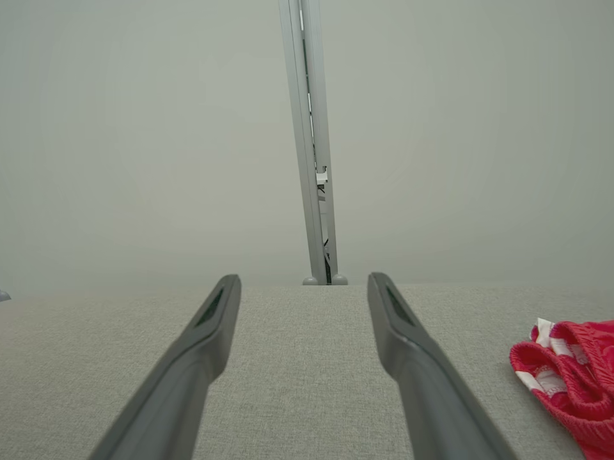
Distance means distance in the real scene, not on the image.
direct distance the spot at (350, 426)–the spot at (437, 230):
53.9 centimeters
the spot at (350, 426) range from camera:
23.5 centimeters
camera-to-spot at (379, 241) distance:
71.9 centimeters
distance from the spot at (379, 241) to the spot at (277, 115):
35.3 centimeters
